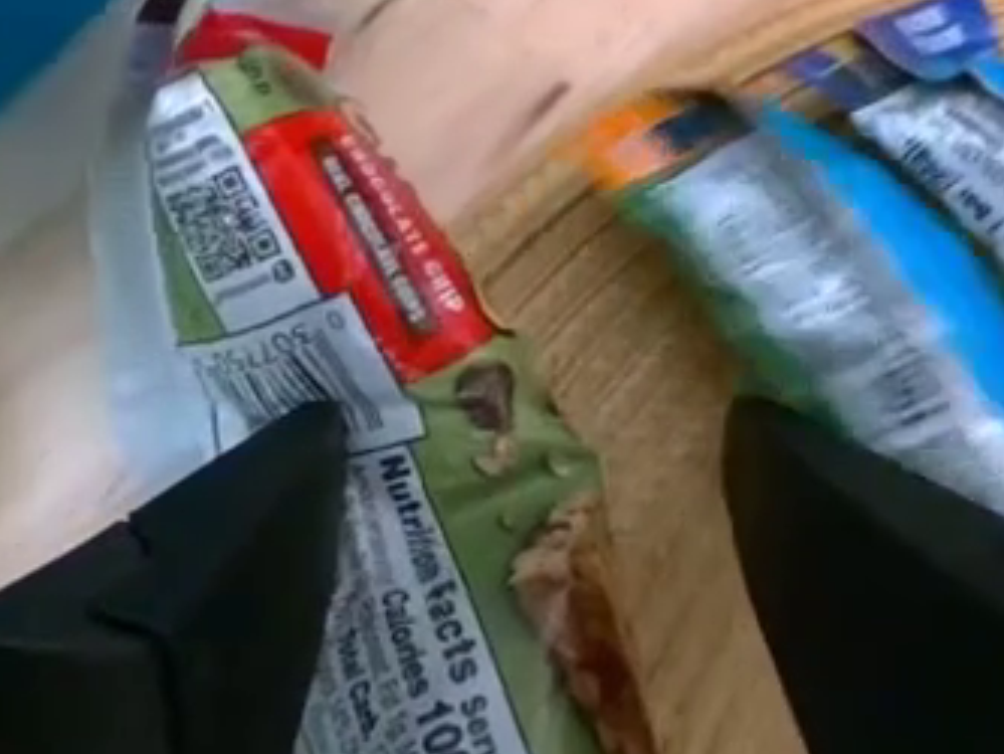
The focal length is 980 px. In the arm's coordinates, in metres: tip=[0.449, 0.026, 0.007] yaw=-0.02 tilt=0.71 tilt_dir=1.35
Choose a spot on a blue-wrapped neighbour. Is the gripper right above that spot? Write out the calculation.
Blue-wrapped neighbour: at (896, 330)
Where the gripper would land: (541, 449)
Gap right in the picture ≈ 0.036 m
Gap up in the picture ≈ 0.012 m
Picture right, in the arm's axes = (cos(yaw), sin(yaw)) = (cos(-0.02), sin(-0.02)) = (1.000, -0.020)
Picture up, in the arm's axes = (-sin(yaw), cos(yaw)) = (0.020, 1.000)
Move = gap right × picture right + gap up × picture up = 0.036 × (1.000, -0.020) + 0.012 × (0.020, 1.000) = (0.036, 0.011) m
New position = tip + move = (0.449, 0.026) + (0.036, 0.011) = (0.485, 0.037) m
Length of the move = √(0.036² + 0.011²) = 0.038 m
Lined up (within 0.02 m)? 0.038 ≥ 0.02, so no
